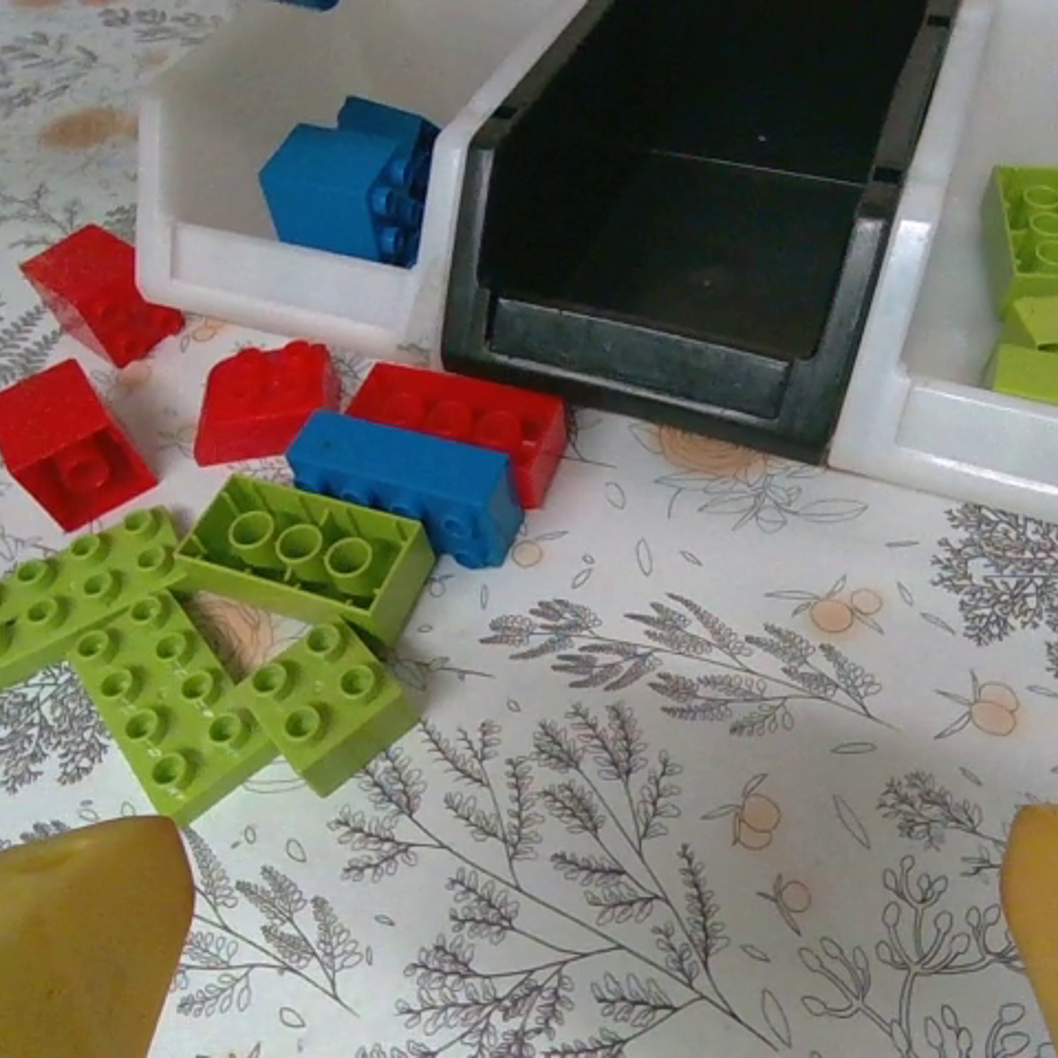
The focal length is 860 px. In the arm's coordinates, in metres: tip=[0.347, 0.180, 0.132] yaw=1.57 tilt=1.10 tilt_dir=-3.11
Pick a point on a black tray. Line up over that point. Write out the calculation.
Black tray: pixel (691, 241)
Spot straight below the gripper: (635, 1022)
Gap right in the image ≈ 0.036 m
Gap up in the image ≈ 0.264 m
Image right, in the arm's axes = (cos(yaw), sin(yaw)) = (cos(1.57), sin(1.57)) = (0.001, 1.000)
Image up, in the arm's axes = (-sin(yaw), cos(yaw)) = (-1.000, 0.001)
Move = gap right · image right + gap up · image up = 0.036 · (0.001, 1.000) + 0.264 · (-1.000, 0.001) = (-0.264, 0.036) m
Target = tip + move = (0.347, 0.180) + (-0.264, 0.036) = (0.083, 0.216) m
Distance to move = √((-0.264)² + 0.036²) = 0.266 m
Lined up before the move (within 0.02 m)? 0.266 ≥ 0.02, so no
